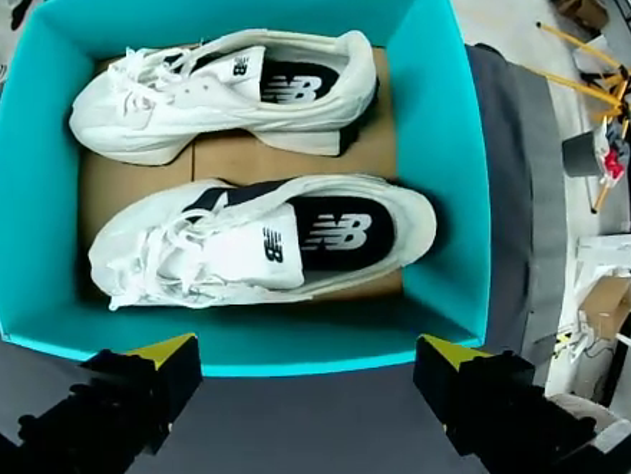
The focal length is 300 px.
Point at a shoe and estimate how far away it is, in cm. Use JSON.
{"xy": [205, 243], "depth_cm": 19.4}
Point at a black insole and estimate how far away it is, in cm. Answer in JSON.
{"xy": [288, 81], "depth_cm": 24.6}
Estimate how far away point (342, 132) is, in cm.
27.0
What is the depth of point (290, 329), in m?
0.213
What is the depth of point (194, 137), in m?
0.267
